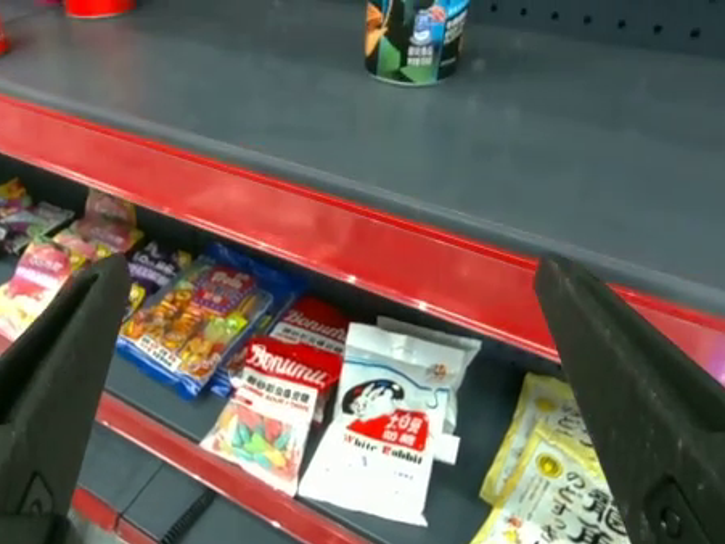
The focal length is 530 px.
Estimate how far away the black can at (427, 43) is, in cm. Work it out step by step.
Actual size ≈ 6.7 cm
Edges: (364, 43), (462, 43)
Size in the image = 462 - 364 = 98 px
Depth = focal length · actual size / size in the image = 530 · 6.7 / 98 = 36.2 cm
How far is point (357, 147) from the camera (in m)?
0.30
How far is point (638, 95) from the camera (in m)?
0.36
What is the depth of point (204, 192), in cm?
30.7
